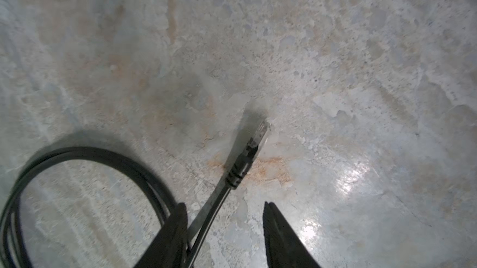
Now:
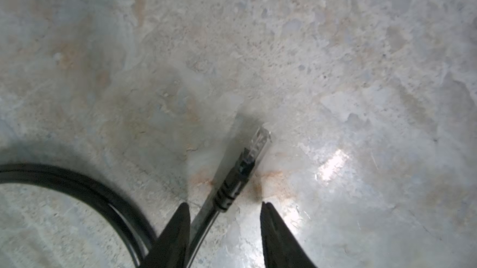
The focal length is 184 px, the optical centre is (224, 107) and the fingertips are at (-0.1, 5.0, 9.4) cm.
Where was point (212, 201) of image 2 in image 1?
[224, 180]
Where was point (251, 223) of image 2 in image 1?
[256, 202]
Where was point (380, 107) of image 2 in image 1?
[365, 105]
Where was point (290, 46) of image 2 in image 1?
[286, 56]
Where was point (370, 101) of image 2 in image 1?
[355, 100]
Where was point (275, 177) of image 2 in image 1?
[276, 163]
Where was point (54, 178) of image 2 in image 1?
[105, 158]
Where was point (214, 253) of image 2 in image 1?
[225, 227]
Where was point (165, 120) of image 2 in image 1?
[189, 115]
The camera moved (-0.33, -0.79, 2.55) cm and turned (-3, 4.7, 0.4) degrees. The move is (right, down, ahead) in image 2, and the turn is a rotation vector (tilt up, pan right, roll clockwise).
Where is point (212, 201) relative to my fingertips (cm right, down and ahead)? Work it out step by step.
In image 1: (224, 180)
Lens distortion: small
With the camera's turn undone = (224, 180) rotated by (3, -4.7, -0.4) degrees = (209, 169)
Parallax in y = 169 - 201 = -32 px
Pixels from centre = 169 - 107 = 62 px
Depth = (focal length * move down - pixels from centre * move ahead) / parallax = (184 * (-0.79) - 62 * 2.55) / (-32) = (-145.36 - 158.1) / (-32) = -303.46 / (-32) = 9.5 cm
Right of the camera ≈ -0.6 cm
Down from the camera ≈ 4.5 cm
Offset = (right, down, depth) - fingertips = (-0.6, 4.5, 9.5) - (-0.1, 5.0, 9.4) = (-0.5, -0.5, 0.1) cm
Is that point where the fingertips would close? yes
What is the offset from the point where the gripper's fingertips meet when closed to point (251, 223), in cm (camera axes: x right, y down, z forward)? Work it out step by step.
In image 1: (256, 202)
Lens distortion: small
With the camera's turn undone = (256, 202) rotated by (3, -4.7, -0.4) degrees = (241, 189)
Parallax in y = 189 - 223 = -34 px
Pixels from centre = 189 - 107 = 82 px
Depth = (focal length * move down - pixels from centre * move ahead) / parallax = (184 * (-0.79) - 82 * 2.55) / (-34) = (-145.36 - 209.1) / (-34) = -354.46 / (-34) = 10.4 cm
Right of the camera ≈ 1.5 cm
Down from the camera ≈ 6.1 cm
Offset = (right, down, depth) - fingertips = (1.5, 6.1, 10.4) - (-0.1, 5.0, 9.4) = (1.6, 1.1, 1.0) cm
Is that point where the fingertips would close? maybe
